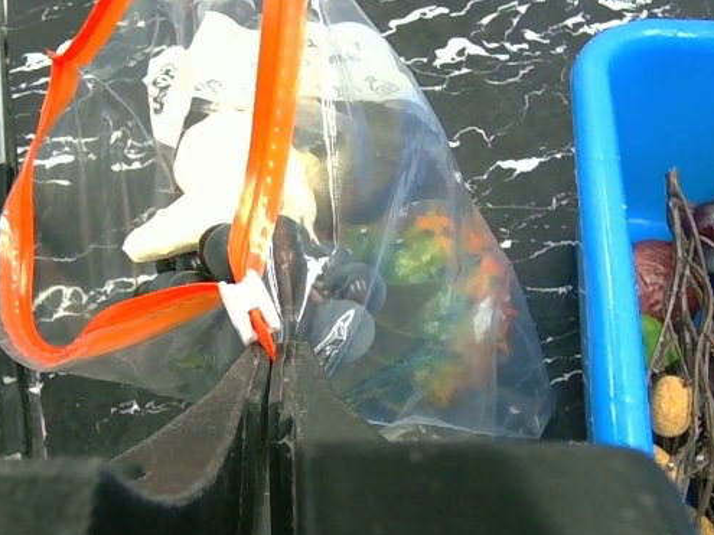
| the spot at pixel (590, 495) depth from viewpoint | 0.034 m. |
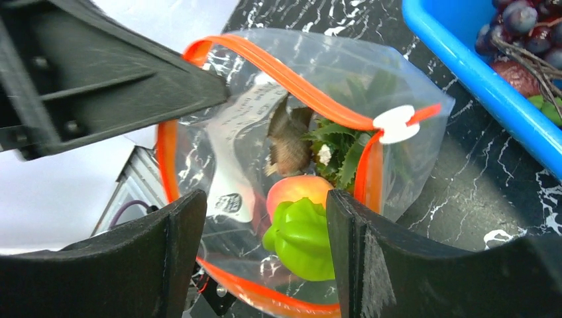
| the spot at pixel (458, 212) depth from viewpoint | 0.300 m. |
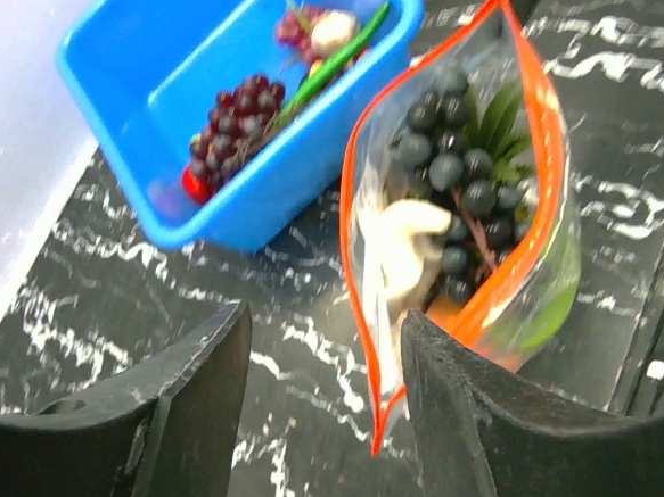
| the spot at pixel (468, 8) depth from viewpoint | 0.534 m. |
